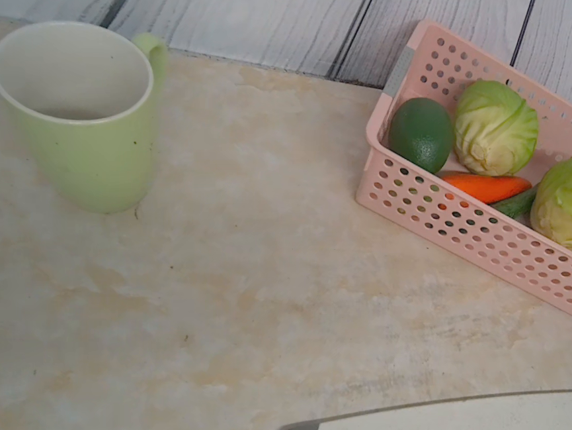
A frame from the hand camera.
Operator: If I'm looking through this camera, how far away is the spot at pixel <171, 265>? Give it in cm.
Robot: 36.0 cm
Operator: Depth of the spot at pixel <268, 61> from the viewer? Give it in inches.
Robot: 20.0 in
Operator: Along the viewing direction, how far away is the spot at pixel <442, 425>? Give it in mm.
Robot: 319 mm
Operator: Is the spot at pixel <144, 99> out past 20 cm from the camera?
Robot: yes
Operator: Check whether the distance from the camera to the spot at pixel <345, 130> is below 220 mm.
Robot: no
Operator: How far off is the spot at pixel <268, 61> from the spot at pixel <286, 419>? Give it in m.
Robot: 0.347 m
